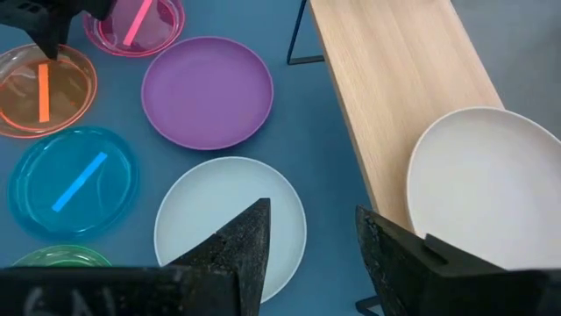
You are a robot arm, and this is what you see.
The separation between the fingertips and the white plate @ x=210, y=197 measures 12.3 inches.
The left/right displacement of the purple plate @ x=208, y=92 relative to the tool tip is 5.0 inches to the left.
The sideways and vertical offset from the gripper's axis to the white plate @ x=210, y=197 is 4.4 inches to the left and 5.3 inches down.
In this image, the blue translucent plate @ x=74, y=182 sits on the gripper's left.
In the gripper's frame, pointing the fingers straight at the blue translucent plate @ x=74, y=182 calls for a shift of 11.6 inches to the left and 4.2 inches down.
